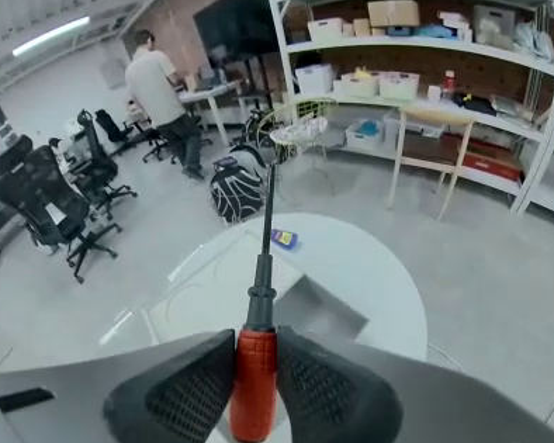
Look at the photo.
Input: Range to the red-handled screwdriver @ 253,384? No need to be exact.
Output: around 9 centimeters
